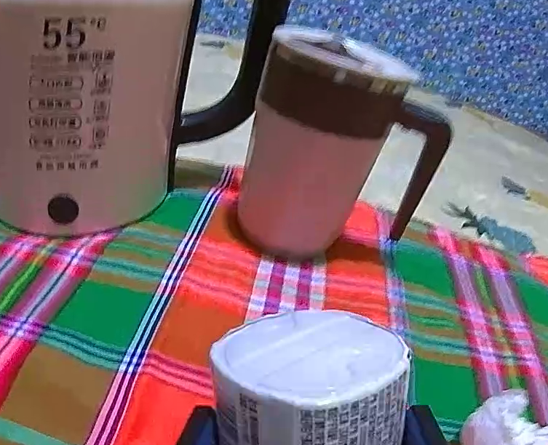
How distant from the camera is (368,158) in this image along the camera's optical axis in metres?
0.264

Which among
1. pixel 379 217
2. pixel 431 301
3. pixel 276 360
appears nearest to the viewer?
pixel 276 360

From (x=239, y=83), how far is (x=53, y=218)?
0.154 meters

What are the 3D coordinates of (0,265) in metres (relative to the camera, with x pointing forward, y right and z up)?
(0.226, -0.159, -0.018)

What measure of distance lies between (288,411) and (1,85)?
0.241 metres

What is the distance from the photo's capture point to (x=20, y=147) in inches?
9.22

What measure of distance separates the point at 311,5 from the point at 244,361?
1296 mm

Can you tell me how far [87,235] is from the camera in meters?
0.268

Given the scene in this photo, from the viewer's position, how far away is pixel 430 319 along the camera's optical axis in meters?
0.267

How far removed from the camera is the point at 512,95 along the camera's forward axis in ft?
4.236

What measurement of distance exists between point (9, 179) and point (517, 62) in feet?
4.734

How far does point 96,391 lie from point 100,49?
6.79 inches

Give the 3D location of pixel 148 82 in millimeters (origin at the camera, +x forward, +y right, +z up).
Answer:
(254, -74, 85)

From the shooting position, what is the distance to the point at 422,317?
0.267 m

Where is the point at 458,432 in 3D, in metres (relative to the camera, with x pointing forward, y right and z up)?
(0.192, 0.091, -0.102)

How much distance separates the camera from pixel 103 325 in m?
0.208

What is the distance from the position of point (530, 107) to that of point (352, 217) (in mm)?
1291

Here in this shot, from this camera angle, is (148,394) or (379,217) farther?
(379,217)

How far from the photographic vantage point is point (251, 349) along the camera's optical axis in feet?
0.350

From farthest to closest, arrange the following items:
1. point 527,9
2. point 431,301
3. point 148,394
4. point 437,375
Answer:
point 527,9, point 431,301, point 437,375, point 148,394

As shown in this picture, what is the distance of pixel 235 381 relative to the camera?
0.309 feet

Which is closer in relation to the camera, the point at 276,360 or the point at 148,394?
the point at 276,360
